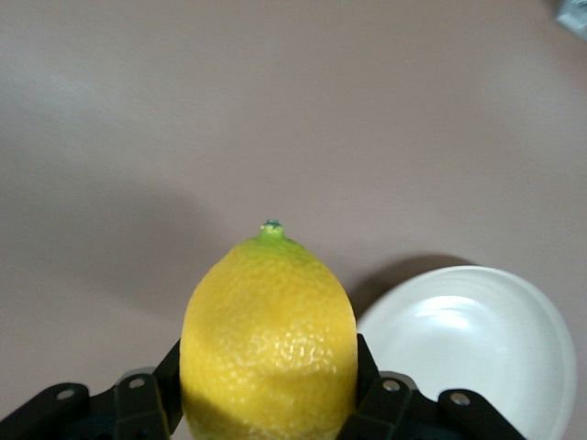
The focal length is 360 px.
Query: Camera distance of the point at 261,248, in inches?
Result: About 4.7 inches
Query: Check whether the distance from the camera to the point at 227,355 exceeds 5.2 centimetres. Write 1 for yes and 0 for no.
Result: 1
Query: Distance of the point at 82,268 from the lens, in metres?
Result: About 0.241 metres
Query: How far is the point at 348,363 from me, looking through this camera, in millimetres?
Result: About 111 millimetres
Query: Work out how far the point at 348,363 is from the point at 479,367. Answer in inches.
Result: About 9.0 inches
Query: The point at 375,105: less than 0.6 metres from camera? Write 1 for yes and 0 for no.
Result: 1
